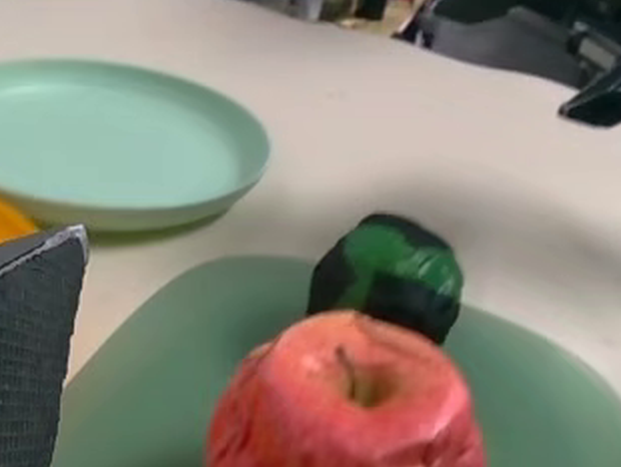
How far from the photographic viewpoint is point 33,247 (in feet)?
0.280

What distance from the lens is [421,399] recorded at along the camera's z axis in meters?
0.209

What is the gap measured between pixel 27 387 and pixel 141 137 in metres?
0.399

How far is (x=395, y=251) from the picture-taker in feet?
0.966

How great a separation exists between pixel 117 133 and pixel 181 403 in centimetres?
22.9

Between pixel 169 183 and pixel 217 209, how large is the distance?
0.039 metres

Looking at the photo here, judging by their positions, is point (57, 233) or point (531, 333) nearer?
point (57, 233)

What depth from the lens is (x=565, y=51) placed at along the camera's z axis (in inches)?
14.02

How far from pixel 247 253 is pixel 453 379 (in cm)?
18.3

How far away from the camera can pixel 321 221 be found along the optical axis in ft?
1.411

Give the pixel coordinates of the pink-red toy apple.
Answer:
[343,459]

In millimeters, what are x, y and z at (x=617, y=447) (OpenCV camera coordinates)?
(119, 83, 315)

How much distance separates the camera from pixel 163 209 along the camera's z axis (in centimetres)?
36.5

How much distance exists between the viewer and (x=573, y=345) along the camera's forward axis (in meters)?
0.369

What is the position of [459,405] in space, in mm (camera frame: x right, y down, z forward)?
(39, 45, 211)

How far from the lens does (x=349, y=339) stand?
227 mm

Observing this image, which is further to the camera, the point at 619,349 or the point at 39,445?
the point at 619,349

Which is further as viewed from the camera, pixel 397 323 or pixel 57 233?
pixel 397 323
